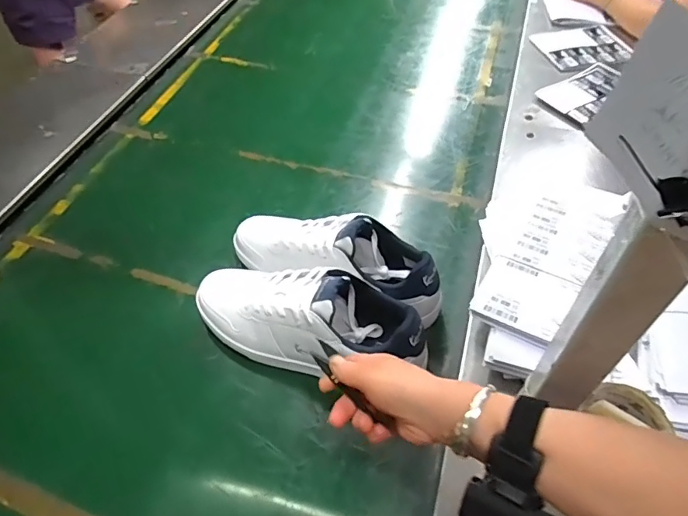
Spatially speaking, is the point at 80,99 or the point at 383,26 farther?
the point at 383,26

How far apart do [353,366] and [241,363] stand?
9.16 inches

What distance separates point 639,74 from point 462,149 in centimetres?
63.7

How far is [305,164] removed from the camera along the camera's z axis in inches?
33.27

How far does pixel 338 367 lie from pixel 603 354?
0.214 metres

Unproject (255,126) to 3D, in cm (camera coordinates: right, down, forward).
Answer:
(-17.2, -25.4, 91.8)

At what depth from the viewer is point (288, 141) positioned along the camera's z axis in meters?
0.895

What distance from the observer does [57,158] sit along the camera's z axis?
0.862 meters

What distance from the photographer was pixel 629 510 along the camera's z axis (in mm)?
283

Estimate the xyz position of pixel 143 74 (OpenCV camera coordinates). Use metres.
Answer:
(-0.433, -0.394, 1.026)

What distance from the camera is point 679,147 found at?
0.225 meters

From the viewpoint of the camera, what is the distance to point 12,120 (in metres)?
0.906

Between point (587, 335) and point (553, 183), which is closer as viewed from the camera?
point (587, 335)

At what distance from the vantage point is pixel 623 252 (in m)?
0.290

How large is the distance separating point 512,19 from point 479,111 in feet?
1.202

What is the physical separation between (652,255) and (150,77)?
3.377 ft

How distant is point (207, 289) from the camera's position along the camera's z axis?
24.14 inches

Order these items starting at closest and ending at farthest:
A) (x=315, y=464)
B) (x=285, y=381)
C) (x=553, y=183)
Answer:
(x=315, y=464), (x=285, y=381), (x=553, y=183)

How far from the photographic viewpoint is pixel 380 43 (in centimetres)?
108.3

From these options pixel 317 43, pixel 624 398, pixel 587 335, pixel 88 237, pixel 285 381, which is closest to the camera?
pixel 587 335

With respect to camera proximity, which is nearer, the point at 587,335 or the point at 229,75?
the point at 587,335

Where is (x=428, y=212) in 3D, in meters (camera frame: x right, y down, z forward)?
(0.135, -0.073, 0.764)

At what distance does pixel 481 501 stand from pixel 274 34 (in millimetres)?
1087
